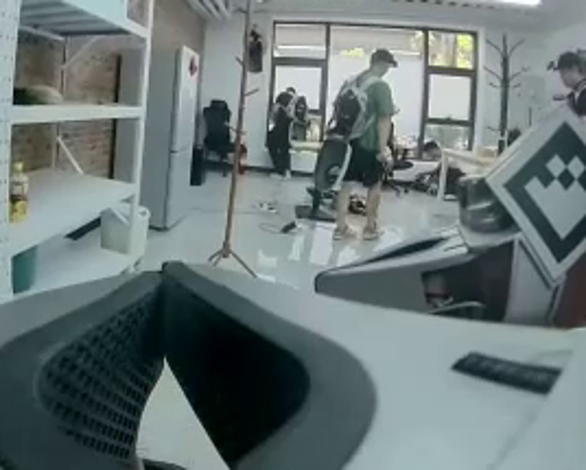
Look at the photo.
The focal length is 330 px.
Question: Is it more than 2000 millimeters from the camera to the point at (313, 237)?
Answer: yep

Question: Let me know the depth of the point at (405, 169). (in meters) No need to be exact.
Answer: 5.04 meters

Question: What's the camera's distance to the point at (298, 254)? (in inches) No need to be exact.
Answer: 107 inches

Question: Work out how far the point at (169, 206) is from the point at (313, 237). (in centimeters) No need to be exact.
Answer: 129 centimeters

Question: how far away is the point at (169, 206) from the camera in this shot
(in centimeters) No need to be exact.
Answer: 253 centimeters

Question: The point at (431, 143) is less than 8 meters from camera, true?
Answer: yep

